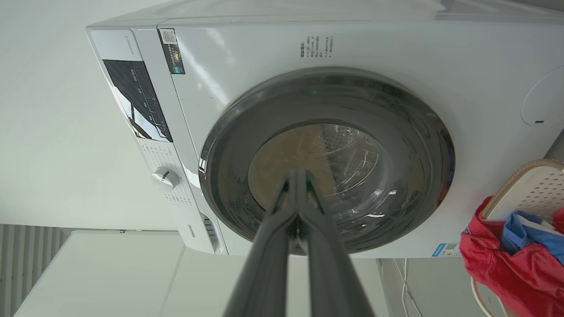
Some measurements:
the spot at pixel (522, 211) range from camera: 44.1 cm.
depth of the spot at pixel (409, 128): 38.8 cm.
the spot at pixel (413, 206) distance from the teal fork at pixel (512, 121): No teal fork in view.
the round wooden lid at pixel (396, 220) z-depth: Not found.
washing machine door pixel: (427, 156)
